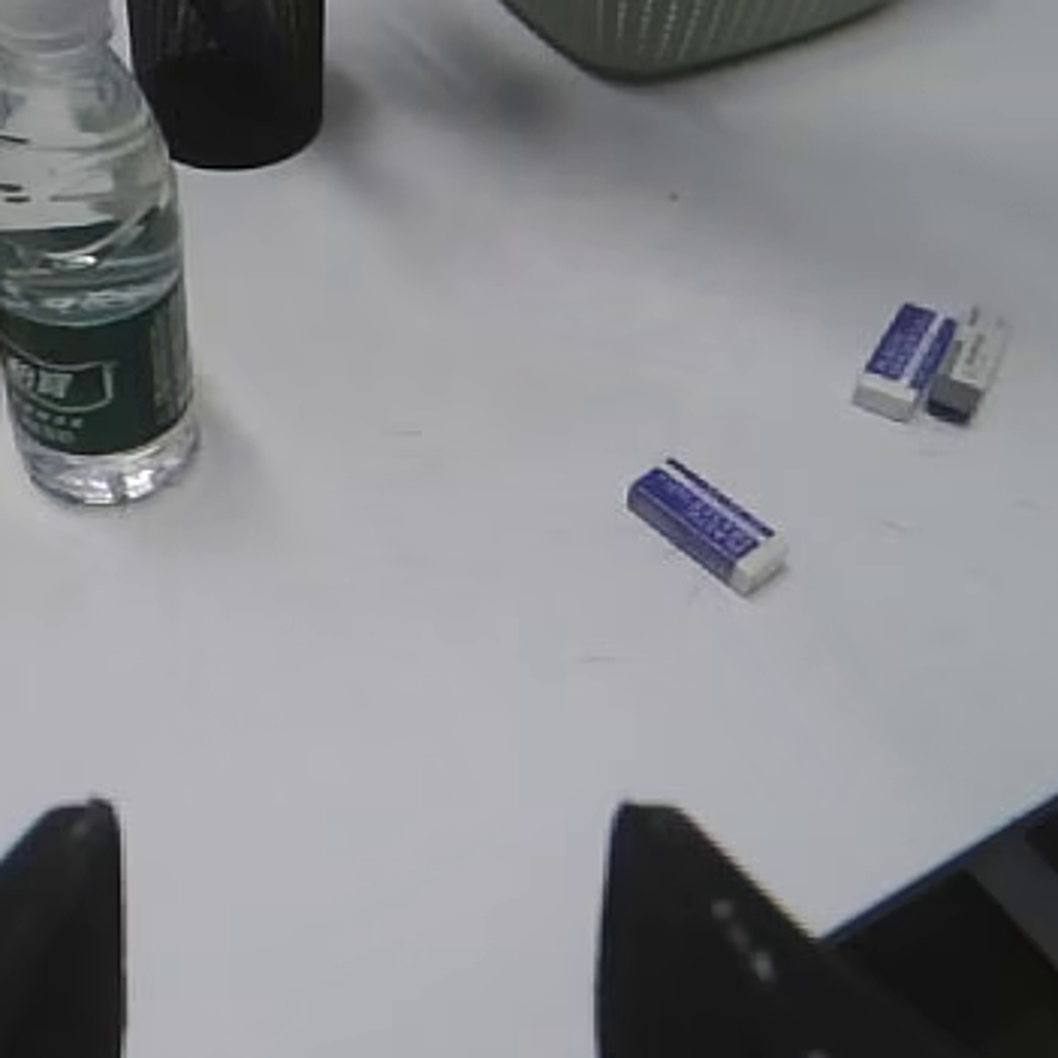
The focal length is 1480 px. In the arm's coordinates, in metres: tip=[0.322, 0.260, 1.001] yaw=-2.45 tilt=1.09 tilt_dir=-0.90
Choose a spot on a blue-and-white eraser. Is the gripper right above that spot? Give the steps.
Blue-and-white eraser: at (670, 498)
Going straight down, the gripper lands: below the picture
Gap right in the picture ≈ 0.113 m
Gap up in the picture ≈ 0.259 m
Picture right, in the arm's axes = (cos(yaw), sin(yaw)) = (cos(-2.45), sin(-2.45)) = (-0.770, -0.638)
Picture up, in the arm's axes = (-sin(yaw), cos(yaw)) = (0.638, -0.770)
Move = gap right · picture right + gap up · picture up = 0.113 · (-0.770, -0.638) + 0.259 · (0.638, -0.770) = (0.078, -0.272) m
New position = tip + move = (0.322, 0.260) + (0.078, -0.272) = (0.400, -0.012) m
Length of the move = √(0.078² + (-0.272)²) = 0.283 m
Lined up (within 0.02 m)? 0.283 ≥ 0.02, so no
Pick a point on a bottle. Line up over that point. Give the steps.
Bottle: at (73, 188)
Going straight down, the gripper lands: below the picture
Gap right in the picture ≈ -0.066 m
Gap up in the picture ≈ 0.271 m
Picture right, in the arm's axes = (cos(yaw), sin(yaw)) = (cos(-2.45), sin(-2.45)) = (-0.770, -0.638)
Picture up, in the arm's axes = (-sin(yaw), cos(yaw)) = (0.638, -0.770)
Move = gap right · picture right + gap up · picture up = -0.066 · (-0.770, -0.638) + 0.271 · (0.638, -0.770) = (0.224, -0.167) m
New position = tip + move = (0.322, 0.260) + (0.224, -0.167) = (0.546, 0.093) m
Length of the move = √(0.224² + (-0.167)²) = 0.279 m
Lined up already (within 0.02 m)? 0.279 ≥ 0.02, so no
